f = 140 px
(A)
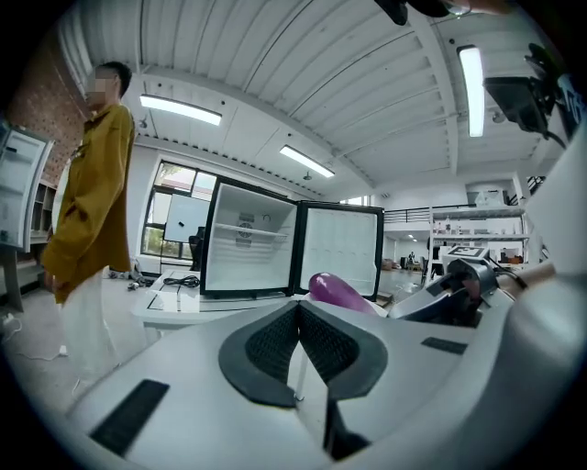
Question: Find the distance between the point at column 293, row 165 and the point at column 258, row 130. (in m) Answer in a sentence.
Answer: The vector from the point at column 293, row 165 to the point at column 258, row 130 has a length of 1.20 meters.

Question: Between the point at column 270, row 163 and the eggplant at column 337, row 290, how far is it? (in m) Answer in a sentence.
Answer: The point at column 270, row 163 lies at a distance from the eggplant at column 337, row 290 of about 3.44 meters.

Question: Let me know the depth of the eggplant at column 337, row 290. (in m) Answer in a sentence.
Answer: From the viewpoint of this photo, the eggplant at column 337, row 290 is 0.16 meters away.

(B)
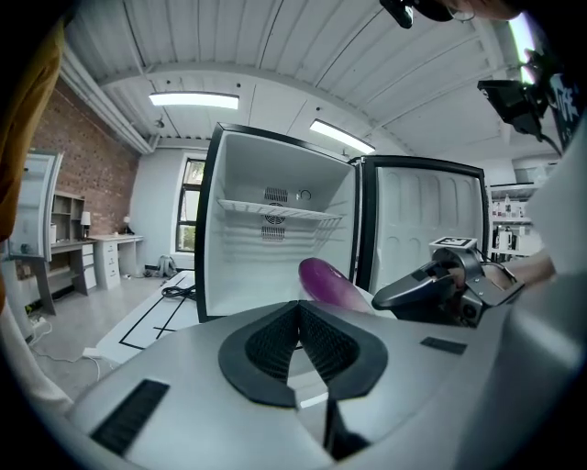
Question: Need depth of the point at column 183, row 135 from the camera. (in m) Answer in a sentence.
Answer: From the viewpoint of this photo, the point at column 183, row 135 is 2.10 meters away.

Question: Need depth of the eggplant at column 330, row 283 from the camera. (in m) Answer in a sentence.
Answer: The distance from the camera to the eggplant at column 330, row 283 is 0.15 meters.

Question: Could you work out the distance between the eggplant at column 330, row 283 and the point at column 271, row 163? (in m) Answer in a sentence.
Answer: From the eggplant at column 330, row 283 to the point at column 271, row 163 it is 0.37 meters.

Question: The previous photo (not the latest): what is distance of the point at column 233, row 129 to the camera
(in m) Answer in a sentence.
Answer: The point at column 233, row 129 appears at a camera distance of 1.96 meters.

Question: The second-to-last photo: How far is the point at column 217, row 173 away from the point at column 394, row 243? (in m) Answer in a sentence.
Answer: Measured point to point, the point at column 217, row 173 and the point at column 394, row 243 are 5.83 meters apart.

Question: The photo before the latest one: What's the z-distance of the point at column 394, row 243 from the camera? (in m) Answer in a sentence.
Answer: The camera sees the point at column 394, row 243 at a depth of 4.25 meters.

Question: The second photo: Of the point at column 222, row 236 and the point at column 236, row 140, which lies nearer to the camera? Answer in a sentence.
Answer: Out of the point at column 222, row 236 and the point at column 236, row 140, closest to the camera is the point at column 236, row 140.

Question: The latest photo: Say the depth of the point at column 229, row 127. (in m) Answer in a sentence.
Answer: In camera coordinates, the point at column 229, row 127 has a depth of 0.25 meters.

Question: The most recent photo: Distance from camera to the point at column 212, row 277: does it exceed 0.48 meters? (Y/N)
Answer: N.

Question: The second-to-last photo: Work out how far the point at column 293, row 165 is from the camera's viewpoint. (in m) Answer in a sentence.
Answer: The z-distance from the camera to the point at column 293, row 165 is 3.04 meters.

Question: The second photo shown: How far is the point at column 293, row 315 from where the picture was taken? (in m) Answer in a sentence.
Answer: The camera's distance to the point at column 293, row 315 comes out to 0.10 meters.

